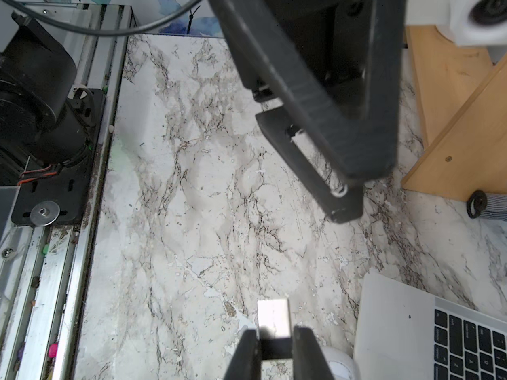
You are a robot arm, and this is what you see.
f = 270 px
Q: Quick one: tapping the receiver to move it farther from the laptop. left or right side, as seen in the image?
A: Right.
Q: If the camera turned toward the laptop and badly overshot, from which edge of the view would the laptop leave, right or left?
A: Left.
Q: If a cord tied at the lens exactly reached the laptop, would it be too short for the receiver?
A: No.
Q: If the lens is focused on the receiver, should I tell the photographer to turn the focus nearer or farther to sharpen the laptop?
A: Farther.
